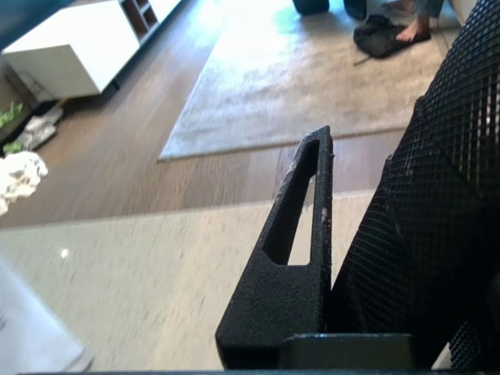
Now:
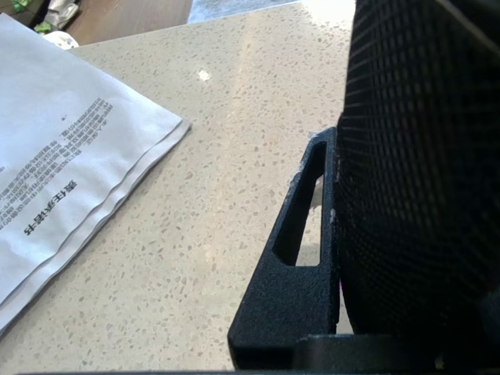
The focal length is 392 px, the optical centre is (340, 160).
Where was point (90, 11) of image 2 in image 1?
[66, 133]
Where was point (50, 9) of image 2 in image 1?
[26, 130]
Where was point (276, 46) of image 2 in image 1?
[215, 260]
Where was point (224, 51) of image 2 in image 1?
[159, 258]
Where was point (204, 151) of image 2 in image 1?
out of view
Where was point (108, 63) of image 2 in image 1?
[30, 256]
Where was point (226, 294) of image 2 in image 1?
out of view
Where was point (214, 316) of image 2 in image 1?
out of view
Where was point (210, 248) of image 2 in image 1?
out of view
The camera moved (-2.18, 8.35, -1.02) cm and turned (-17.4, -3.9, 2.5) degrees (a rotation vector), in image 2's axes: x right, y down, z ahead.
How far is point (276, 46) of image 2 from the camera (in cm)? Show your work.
Match in image 1: (215, 260)
Lens distortion: small
Corrected for the turn = (215, 260) rotated by (17.4, 3.9, -2.5) degrees = (249, 143)
Shift in y = 143 − 46 = 97 px
Pixels from centre = 143 − 160 = -17 px
Depth = (focal length × move down − pixels from centre × move ahead) ÷ shift = (392 × 8.35 − (-17) × (-1.02)) ÷ 97 = (3273.2 − 17.34) ÷ 97 = 3255.86 ÷ 97 = 33.6 cm
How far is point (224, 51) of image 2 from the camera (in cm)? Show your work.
Match in image 1: (159, 258)
Lens distortion: small
Corrected for the turn = (159, 258) rotated by (17.4, 3.9, -2.5) degrees = (197, 143)
Shift in y = 143 − 51 = 92 px
Pixels from centre = 143 − 160 = -17 px
Depth = (focal length × move down − pixels from centre × move ahead) ÷ shift = (392 × 8.35 − (-17) × (-1.02)) ÷ 92 = (3273.2 − 17.34) ÷ 92 = 3255.86 ÷ 92 = 35.4 cm
